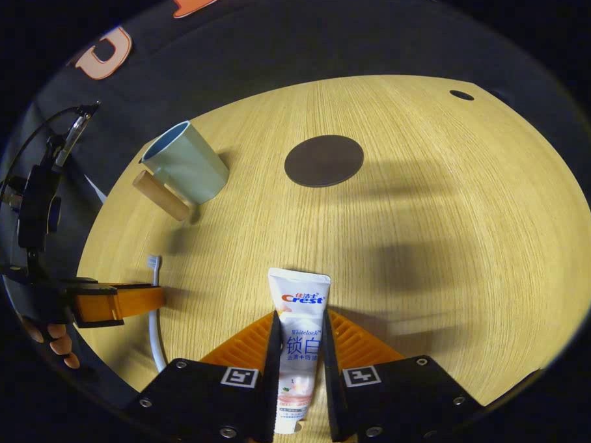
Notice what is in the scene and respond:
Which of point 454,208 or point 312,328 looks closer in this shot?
point 312,328

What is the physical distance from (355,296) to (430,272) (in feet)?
0.225

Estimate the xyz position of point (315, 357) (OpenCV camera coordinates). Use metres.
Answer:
(0.013, 0.107, 0.114)

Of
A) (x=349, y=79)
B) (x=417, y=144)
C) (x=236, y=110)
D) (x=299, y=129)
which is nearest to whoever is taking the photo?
(x=417, y=144)

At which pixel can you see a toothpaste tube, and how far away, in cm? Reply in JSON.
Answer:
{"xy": [297, 337], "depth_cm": 12.1}

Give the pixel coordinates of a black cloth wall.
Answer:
(296,58)

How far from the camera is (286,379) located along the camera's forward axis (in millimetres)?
105

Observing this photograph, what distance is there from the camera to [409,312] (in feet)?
0.431

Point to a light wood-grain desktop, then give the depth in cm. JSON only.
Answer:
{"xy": [432, 201], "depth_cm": 17.3}

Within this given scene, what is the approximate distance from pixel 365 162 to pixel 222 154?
9.46 inches

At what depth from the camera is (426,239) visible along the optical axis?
0.515 ft

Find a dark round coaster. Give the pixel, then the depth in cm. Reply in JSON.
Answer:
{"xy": [324, 160], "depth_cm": 24.1}

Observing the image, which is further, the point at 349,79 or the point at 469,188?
the point at 349,79

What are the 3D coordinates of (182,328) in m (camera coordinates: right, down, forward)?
(-0.132, 0.139, 0.184)

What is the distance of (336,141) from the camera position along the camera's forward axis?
25.6 cm

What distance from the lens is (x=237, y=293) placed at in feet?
0.613

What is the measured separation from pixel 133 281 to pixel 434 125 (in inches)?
21.55

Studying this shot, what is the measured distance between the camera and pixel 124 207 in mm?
401

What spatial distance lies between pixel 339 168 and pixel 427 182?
0.103 meters

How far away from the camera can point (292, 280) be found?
14.8 cm

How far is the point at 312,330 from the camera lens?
0.124 meters
